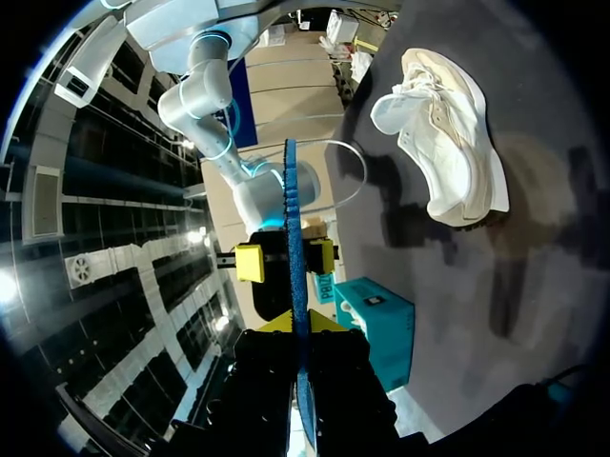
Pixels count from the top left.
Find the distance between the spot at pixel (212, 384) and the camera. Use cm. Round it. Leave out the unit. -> 427
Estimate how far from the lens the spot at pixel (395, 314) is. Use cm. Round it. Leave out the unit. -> 43
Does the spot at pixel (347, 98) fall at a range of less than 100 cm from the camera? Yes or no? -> no
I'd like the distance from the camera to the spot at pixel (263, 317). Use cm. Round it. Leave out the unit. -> 23
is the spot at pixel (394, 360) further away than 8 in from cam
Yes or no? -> yes
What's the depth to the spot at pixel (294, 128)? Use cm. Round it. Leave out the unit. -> 205
